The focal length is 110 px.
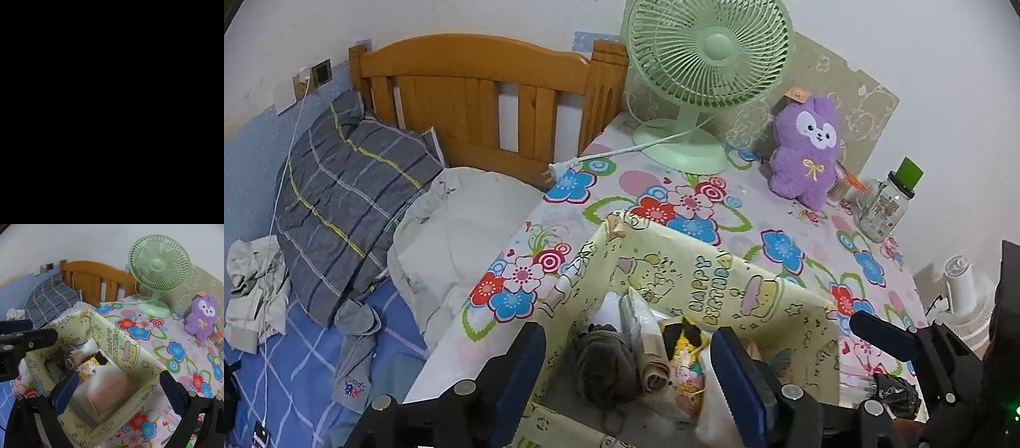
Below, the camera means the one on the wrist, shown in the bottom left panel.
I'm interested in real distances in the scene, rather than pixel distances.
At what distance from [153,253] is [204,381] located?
428mm

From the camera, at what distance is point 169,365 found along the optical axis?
0.828 ft

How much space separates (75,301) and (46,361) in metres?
0.702

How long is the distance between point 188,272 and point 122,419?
40.2 cm

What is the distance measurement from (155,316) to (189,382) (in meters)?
0.290

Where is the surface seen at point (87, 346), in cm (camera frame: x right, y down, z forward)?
(-5.2, 2.0, 21.7)

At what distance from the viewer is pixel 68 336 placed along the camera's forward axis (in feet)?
0.713

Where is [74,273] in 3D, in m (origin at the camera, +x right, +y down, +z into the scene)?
(-0.369, -0.603, 0.861)

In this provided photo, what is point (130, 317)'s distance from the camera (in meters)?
0.388

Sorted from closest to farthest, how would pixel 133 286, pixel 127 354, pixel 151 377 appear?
pixel 151 377, pixel 127 354, pixel 133 286

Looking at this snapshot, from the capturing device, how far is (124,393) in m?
0.159

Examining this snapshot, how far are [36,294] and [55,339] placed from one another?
1.018 meters

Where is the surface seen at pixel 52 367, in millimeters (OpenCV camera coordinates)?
(-135, 68, 206)

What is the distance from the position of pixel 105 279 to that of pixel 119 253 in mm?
227

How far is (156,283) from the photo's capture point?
311mm

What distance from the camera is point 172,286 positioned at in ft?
0.969

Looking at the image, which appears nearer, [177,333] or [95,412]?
[95,412]

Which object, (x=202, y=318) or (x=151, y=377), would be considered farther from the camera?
(x=202, y=318)

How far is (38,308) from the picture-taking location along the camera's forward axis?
0.707 m

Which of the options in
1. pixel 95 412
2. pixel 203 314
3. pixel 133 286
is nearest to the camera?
pixel 95 412

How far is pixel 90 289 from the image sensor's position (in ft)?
2.700

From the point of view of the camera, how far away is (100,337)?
0.725ft

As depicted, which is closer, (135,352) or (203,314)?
(135,352)
